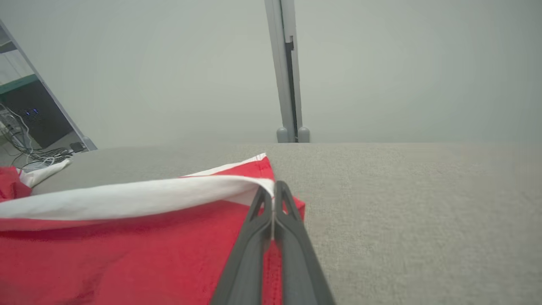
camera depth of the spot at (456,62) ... 0.48 metres
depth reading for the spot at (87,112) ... 0.88 metres
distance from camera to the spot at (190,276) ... 0.18 metres
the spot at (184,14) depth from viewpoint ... 0.56 metres
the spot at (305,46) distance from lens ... 0.55 metres
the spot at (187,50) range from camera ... 0.62 metres
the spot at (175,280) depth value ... 0.19 metres
